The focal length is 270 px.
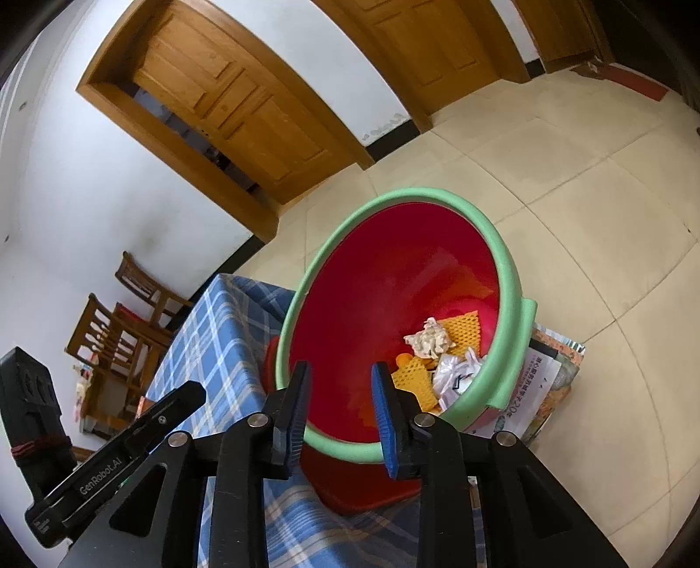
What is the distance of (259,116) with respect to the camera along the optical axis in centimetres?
147.1

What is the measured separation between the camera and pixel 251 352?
30.2 cm

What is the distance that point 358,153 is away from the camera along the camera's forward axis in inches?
59.22

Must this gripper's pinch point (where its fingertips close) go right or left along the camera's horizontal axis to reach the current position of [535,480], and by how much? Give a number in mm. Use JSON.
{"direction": "right", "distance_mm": 51}

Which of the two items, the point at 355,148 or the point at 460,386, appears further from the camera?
the point at 355,148

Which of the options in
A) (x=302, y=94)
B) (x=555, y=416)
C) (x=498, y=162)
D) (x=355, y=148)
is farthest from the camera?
(x=355, y=148)

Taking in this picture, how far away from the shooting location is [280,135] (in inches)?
63.04

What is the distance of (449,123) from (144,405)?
182.1 cm

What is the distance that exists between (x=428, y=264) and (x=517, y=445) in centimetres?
29.2

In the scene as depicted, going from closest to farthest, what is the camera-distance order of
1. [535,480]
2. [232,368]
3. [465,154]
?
1. [535,480]
2. [232,368]
3. [465,154]

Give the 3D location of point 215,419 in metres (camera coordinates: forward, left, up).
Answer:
(0.244, 0.137, -0.128)

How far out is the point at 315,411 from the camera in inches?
10.11

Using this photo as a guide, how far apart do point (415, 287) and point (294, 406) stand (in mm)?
315

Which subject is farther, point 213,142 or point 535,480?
point 213,142

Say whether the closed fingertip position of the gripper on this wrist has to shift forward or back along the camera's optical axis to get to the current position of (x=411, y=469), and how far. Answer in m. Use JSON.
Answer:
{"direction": "back", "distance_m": 0.063}

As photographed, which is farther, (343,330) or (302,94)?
(302,94)

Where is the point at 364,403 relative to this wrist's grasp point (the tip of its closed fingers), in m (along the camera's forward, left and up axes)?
(0.206, -0.025, -0.099)

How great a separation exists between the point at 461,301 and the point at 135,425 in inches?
16.74

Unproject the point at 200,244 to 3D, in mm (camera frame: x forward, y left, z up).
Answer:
(1870, 1118, 422)

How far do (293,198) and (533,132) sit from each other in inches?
70.13

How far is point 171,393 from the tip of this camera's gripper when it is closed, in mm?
114

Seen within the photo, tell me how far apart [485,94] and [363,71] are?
850 mm

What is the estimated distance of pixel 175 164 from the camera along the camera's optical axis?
1.347 meters

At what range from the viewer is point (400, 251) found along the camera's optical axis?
32.2 centimetres

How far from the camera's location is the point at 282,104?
1.382m

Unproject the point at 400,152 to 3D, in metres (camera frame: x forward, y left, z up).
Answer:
(1.429, -0.339, 0.877)

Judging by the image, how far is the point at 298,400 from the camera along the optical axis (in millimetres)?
93
